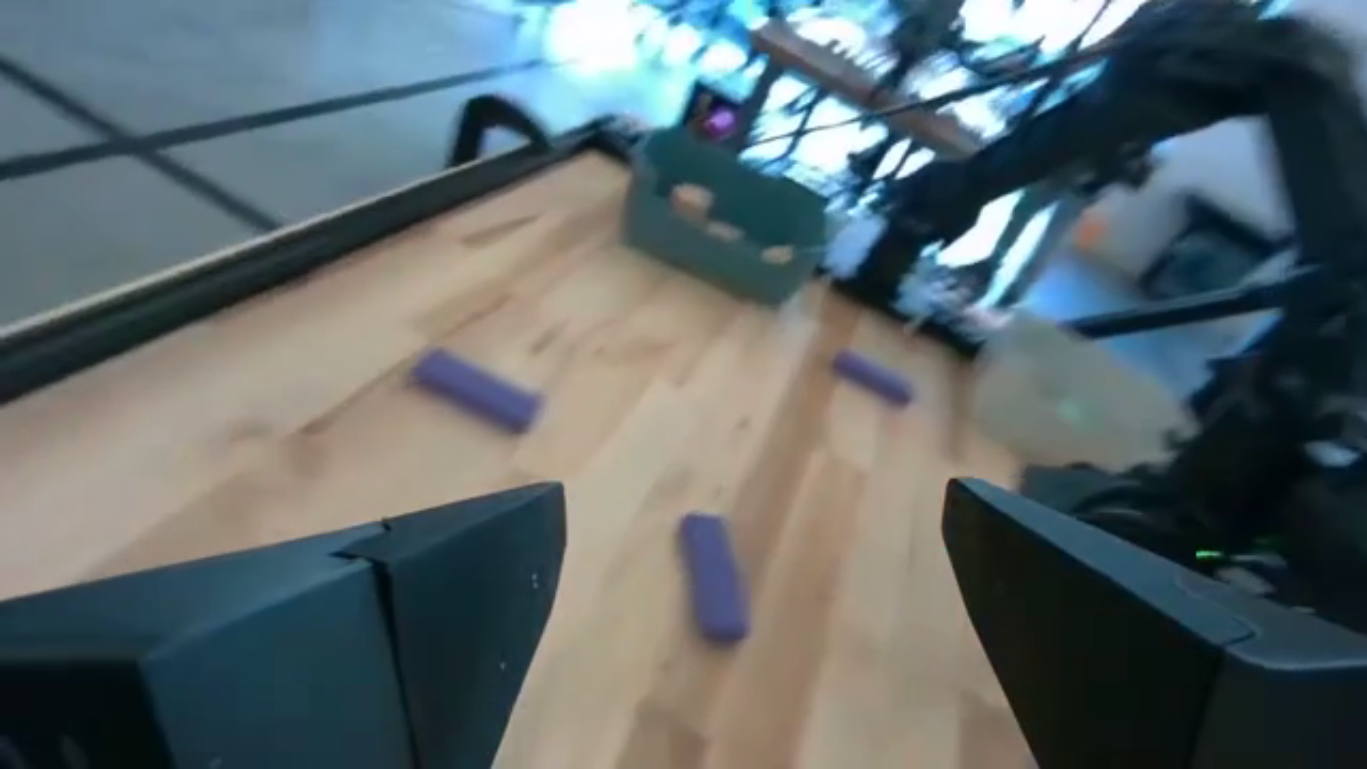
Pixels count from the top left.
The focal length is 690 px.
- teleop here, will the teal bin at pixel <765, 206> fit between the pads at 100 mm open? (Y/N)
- N
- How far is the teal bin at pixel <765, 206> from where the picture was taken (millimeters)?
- I'd estimate 731 mm.
